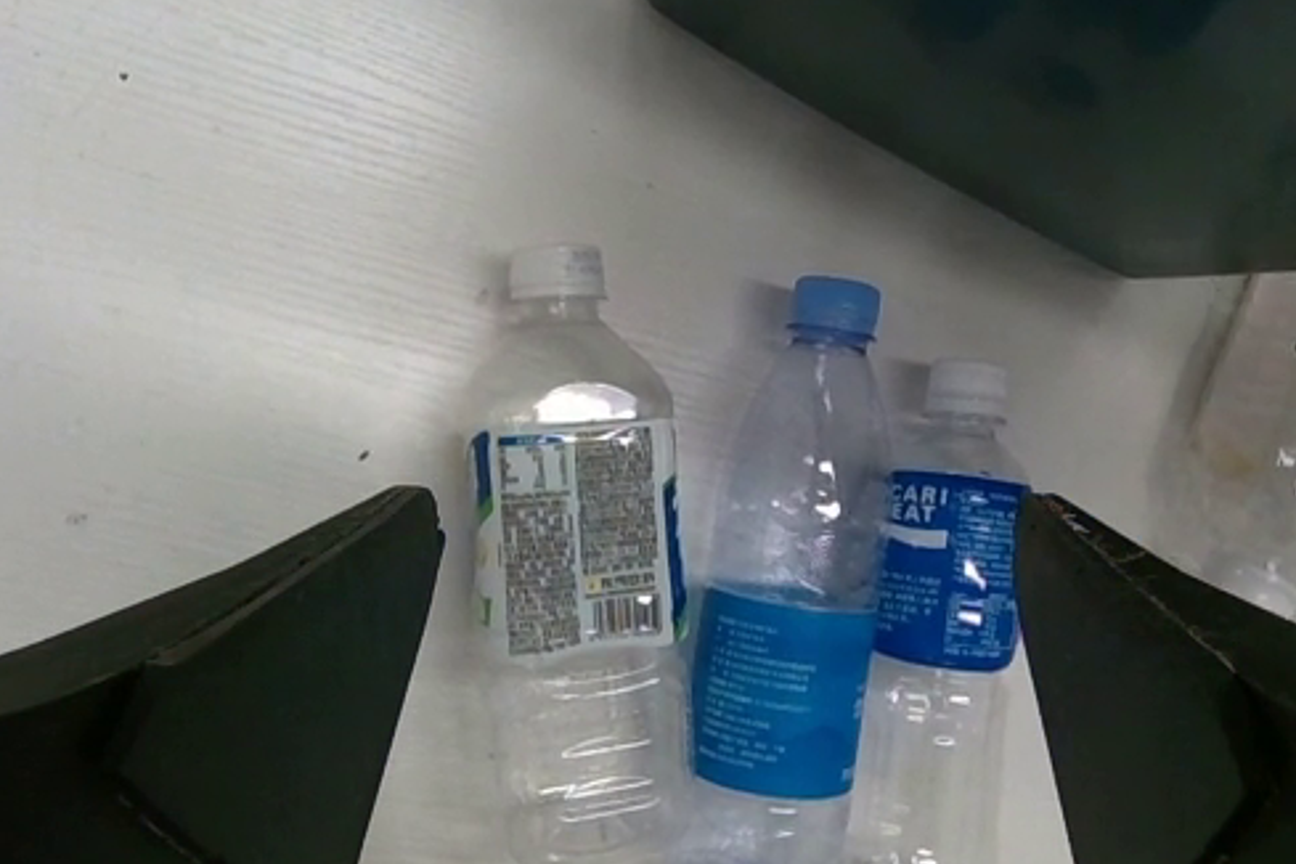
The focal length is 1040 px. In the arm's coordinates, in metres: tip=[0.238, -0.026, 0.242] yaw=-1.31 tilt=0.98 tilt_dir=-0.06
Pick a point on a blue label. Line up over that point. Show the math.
Blue label: pixel (780, 666)
Where the gripper would land: (492, 466)
Gap right in the picture ≈ 0.094 m
Gap up in the picture ≈ -0.069 m
Picture right, in the arm's axes = (cos(yaw), sin(yaw)) = (cos(-1.31), sin(-1.31)) = (0.258, -0.966)
Picture up, in the arm's axes = (-sin(yaw), cos(yaw)) = (0.966, 0.258)
Move = gap right × picture right + gap up × picture up = 0.094 × (0.258, -0.966) + (-0.069) × (0.966, 0.258) = (-0.042, -0.109) m
Goal = tip + move = (0.238, -0.026) + (-0.042, -0.109) = (0.196, -0.135) m
Distance to move = √((-0.042)² + (-0.109)²) = 0.117 m
Lined up to begin with (within 0.02 m)? 0.117 ≥ 0.02, so no
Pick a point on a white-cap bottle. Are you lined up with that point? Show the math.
White-cap bottle: pixel (926, 809)
Where the gripper would land: (492, 466)
Gap right in the picture ≈ 0.161 m
Gap up in the picture ≈ -0.132 m
Picture right, in the arm's axes = (cos(yaw), sin(yaw)) = (cos(-1.31), sin(-1.31)) = (0.258, -0.966)
Picture up, in the arm's axes = (-sin(yaw), cos(yaw)) = (0.966, 0.258)
Move = gap right × picture right + gap up × picture up = 0.161 × (0.258, -0.966) + (-0.132) × (0.966, 0.258) = (-0.086, -0.190) m
Goal = tip + move = (0.238, -0.026) + (-0.086, -0.190) = (0.152, -0.216) m
Distance to move = √((-0.086)² + (-0.190)²) = 0.209 m
Lined up (within 0.02 m)? 0.209 ≥ 0.02, so no
